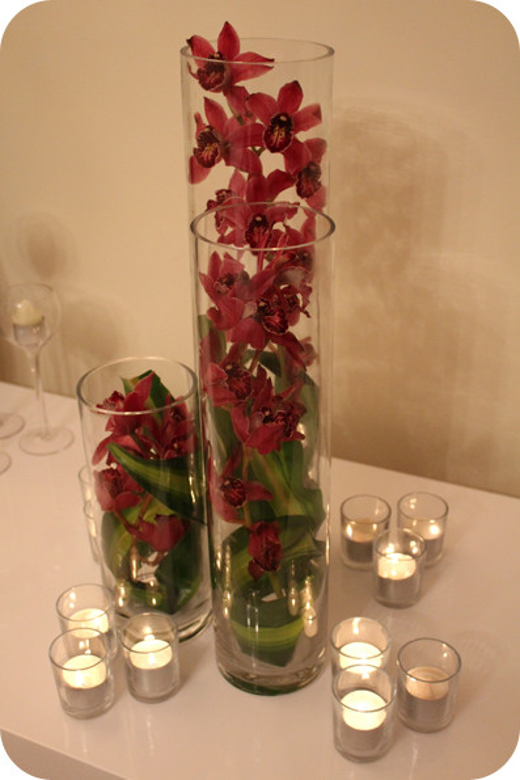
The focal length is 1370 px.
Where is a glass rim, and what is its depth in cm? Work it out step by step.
Location: (267, 41)
Opposite edges: (181, 53), (333, 50)
Size in pixels = √((333 - 181)² + (53 - 50)²) = 152 px
Real size ≈ 11.3 cm
Depth = focal length · real size / size in pixels = 1370 · 11.3 / 152 = 101.8 cm
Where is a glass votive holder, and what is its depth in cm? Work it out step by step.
Location: (363, 712)
Opposite edges: (363, 666), (363, 760)
Size in pixels = 760 - 666 = 94 px
Real size ≈ 6.7 cm
Depth = focal length · real size / size in pixels = 1370 · 6.7 / 94 = 97.6 cm
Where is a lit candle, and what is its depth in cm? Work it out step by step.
Location: (151, 669)
Opposite edges: (149, 635), (153, 699)
Size in pixels = √((153 - 149)² + (699 - 635)²) = 64 px
Real size ≈ 4.8 cm
Depth = focal length · real size / size in pixels = 1370 · 4.8 / 64 = 102.8 cm
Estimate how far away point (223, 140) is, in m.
0.983
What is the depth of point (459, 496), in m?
1.250
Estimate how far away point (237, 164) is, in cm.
98.2
